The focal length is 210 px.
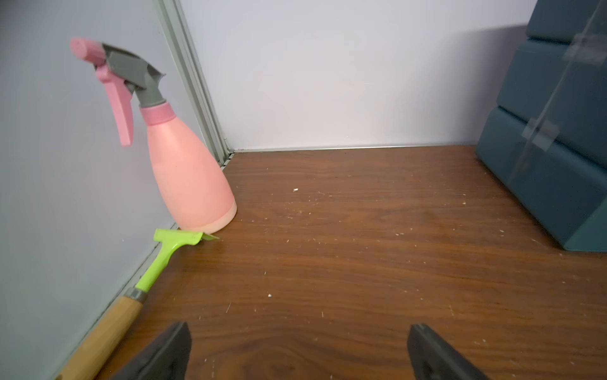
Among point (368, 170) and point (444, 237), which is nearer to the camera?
point (444, 237)

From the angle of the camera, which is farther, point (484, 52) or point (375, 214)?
point (484, 52)

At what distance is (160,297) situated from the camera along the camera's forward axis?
0.223 meters

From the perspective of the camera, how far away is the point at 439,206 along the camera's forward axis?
0.282 metres

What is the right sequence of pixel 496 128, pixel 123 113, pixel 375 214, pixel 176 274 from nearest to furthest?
pixel 123 113, pixel 176 274, pixel 375 214, pixel 496 128

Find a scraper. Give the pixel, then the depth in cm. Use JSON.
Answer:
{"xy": [165, 260], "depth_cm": 24.0}

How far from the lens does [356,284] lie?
21.4 cm

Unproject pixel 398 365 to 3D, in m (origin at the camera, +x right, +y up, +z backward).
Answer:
(0.073, -0.119, -0.162)

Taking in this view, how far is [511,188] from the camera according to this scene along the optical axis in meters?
0.290

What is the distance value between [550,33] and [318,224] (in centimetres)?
34.2

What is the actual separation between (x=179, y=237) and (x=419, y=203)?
0.313 meters

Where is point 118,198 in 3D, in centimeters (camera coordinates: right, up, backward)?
(-24.0, 0.1, -27.6)

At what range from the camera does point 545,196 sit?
0.246m

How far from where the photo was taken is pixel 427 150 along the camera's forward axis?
0.392 m

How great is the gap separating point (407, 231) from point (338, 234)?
0.083 meters

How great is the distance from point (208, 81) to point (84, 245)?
13.90 inches

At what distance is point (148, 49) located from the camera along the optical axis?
0.321 m

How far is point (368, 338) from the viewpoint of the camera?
178 millimetres
